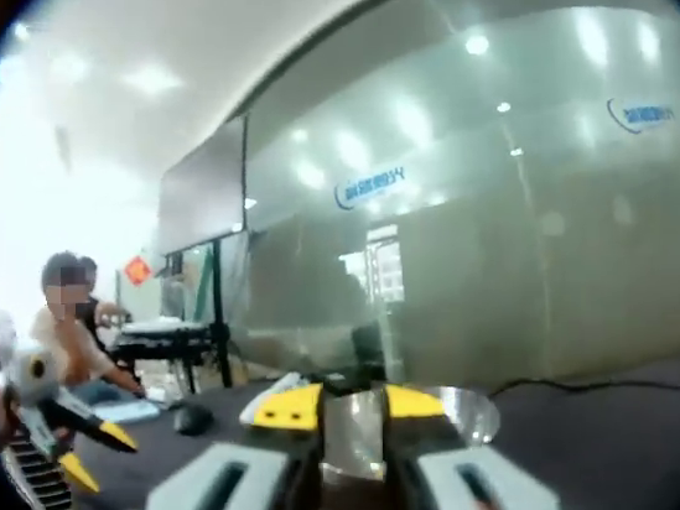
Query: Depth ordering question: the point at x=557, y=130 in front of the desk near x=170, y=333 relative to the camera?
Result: Yes
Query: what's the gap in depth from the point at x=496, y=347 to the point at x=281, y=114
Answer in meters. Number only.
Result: 0.631
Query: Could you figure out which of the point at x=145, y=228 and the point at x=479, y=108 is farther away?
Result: point at x=145, y=228
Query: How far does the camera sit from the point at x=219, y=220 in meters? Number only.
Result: 0.692
